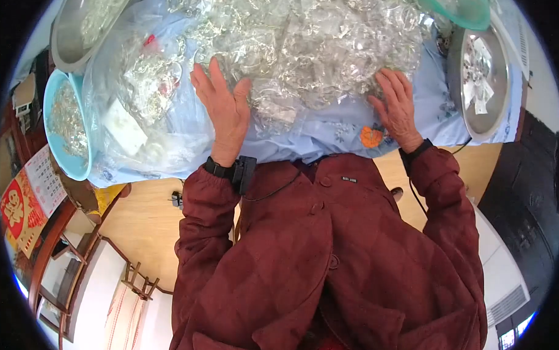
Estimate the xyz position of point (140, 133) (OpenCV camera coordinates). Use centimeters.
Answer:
(-30.2, -8.8, 31.6)

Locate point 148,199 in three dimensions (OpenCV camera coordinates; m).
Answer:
(-1.180, 0.223, 1.378)

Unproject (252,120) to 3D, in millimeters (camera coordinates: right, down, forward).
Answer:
(-54, -107, 357)

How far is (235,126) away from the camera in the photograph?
11.18 inches

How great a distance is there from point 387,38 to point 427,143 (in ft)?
0.704

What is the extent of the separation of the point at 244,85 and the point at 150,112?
0.704ft

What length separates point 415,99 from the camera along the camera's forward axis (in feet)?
1.039

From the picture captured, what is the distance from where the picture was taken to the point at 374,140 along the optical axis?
1.193 feet

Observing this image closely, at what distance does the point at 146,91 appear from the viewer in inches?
10.95

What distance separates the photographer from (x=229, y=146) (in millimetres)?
301

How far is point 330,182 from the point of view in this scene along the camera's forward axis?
0.316 meters

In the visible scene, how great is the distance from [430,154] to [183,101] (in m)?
0.489

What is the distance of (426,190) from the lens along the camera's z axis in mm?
273

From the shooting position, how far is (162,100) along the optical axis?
0.296 metres

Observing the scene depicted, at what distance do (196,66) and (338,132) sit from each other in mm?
302

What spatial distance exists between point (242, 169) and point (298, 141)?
0.394 ft

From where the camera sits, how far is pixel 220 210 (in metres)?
0.313

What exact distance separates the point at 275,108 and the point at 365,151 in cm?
22.9
